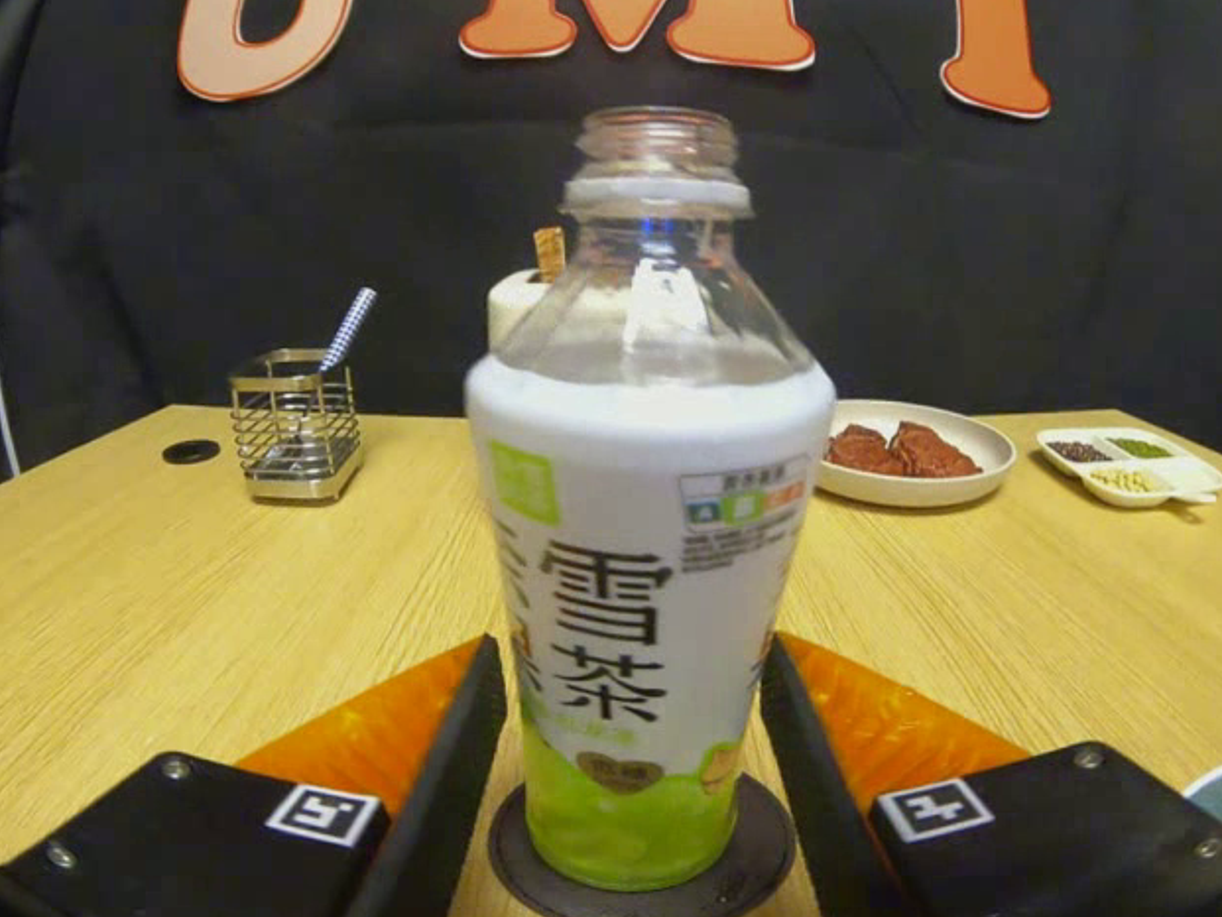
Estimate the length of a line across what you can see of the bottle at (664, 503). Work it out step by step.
Real size ≈ 5.0 cm
Edges: (476, 458), (798, 535)
Size in the image = √((798 - 476)² + (535 - 458)²) = 331 px
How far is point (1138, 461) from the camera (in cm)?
39.9
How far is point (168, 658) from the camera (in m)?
0.195
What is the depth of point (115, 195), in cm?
52.7
